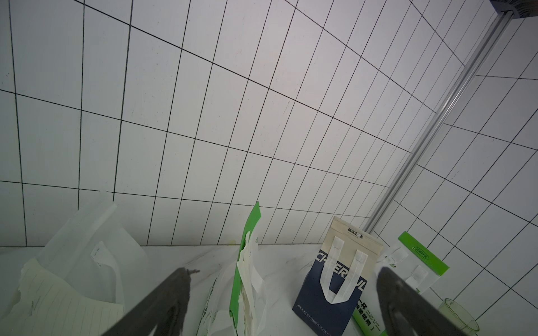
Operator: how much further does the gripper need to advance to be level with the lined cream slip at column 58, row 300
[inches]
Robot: 1.9 inches
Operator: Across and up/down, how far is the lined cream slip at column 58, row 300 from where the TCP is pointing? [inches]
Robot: left: 8.4 inches, down: 3.9 inches
